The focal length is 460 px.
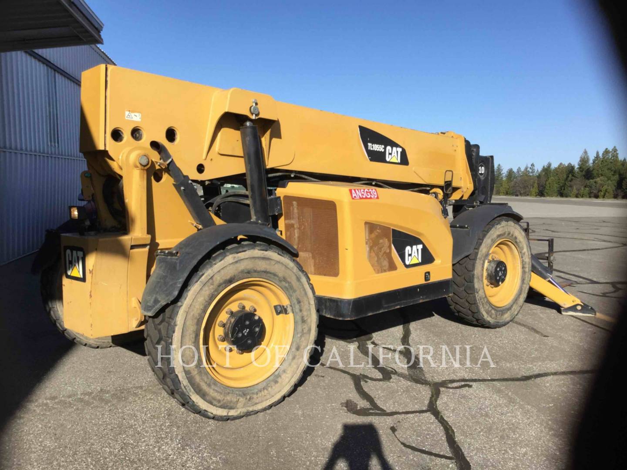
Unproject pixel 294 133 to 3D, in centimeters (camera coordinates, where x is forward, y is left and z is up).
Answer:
(417, 17, 91)

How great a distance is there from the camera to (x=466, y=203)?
627 centimetres

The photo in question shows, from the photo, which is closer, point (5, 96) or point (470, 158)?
point (470, 158)

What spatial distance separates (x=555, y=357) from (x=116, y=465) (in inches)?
157

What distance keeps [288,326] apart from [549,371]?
2.47m

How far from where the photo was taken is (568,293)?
6.63 m

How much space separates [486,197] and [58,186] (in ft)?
32.2

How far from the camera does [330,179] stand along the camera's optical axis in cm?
462

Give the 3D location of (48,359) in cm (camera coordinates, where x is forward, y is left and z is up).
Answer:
(433, 248, -116)

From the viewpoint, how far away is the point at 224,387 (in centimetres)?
316

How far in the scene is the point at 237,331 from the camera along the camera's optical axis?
10.8 feet

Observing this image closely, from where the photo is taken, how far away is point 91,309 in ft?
10.4

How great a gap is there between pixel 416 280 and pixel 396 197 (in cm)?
84

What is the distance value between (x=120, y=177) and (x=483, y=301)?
397 cm

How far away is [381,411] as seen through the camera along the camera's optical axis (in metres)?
3.40

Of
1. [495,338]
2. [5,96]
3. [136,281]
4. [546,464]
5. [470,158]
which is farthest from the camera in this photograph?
[5,96]

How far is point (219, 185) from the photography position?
14.0ft

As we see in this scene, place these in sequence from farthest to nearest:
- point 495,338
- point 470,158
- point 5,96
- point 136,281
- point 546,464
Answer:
1. point 5,96
2. point 470,158
3. point 495,338
4. point 136,281
5. point 546,464

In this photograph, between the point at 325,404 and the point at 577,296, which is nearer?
the point at 325,404

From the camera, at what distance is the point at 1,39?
23.2 ft

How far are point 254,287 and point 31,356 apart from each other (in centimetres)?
256

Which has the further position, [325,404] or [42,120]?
[42,120]

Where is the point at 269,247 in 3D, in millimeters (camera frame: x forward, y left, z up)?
(3398, 322, -91)
